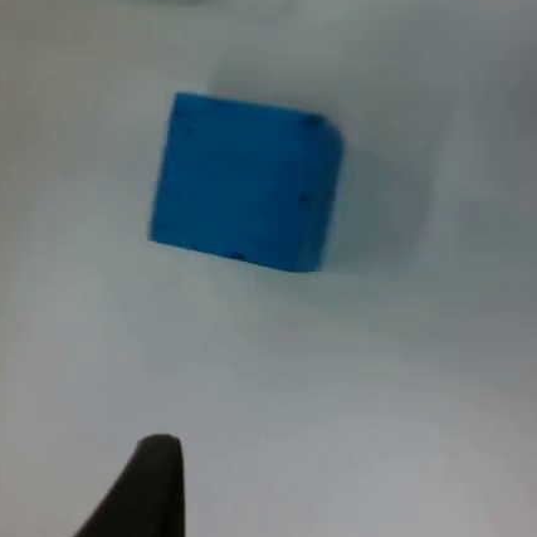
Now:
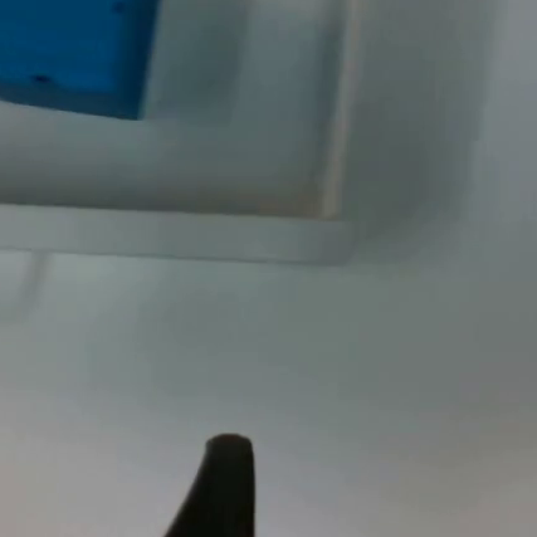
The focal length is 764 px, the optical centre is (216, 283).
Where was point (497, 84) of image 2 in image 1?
out of view
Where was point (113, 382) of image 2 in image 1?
[380, 85]
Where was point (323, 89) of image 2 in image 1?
out of view
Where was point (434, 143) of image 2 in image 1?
out of view
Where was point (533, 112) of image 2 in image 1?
out of view
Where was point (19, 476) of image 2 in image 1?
hidden
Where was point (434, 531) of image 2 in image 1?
out of view
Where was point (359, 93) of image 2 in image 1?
out of view
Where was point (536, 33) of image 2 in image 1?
out of view
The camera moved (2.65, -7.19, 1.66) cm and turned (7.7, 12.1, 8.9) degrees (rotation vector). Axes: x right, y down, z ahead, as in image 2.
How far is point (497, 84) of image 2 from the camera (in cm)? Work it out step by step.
In image 1: out of view, so can't triangulate
Estimated depth: about 27.2 cm
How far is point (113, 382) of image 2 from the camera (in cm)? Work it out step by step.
In image 1: (380, 85)
Lens distortion: small
Corrected for the turn = (380, 85) rotated by (-7.7, -12.1, -8.9) degrees = (191, 185)
Parallax in y = 185 - 382 = -197 px
Pixels from centre = 185 - 283 = -98 px
Depth = (focal length * move down - pixels from centre * move ahead) / parallax = (764 * (-7.19) - (-98) * 1.66) / (-197) = (-5493.16 - (-162.68)) / (-197) = -5330.48 / (-197) = 27.1 cm
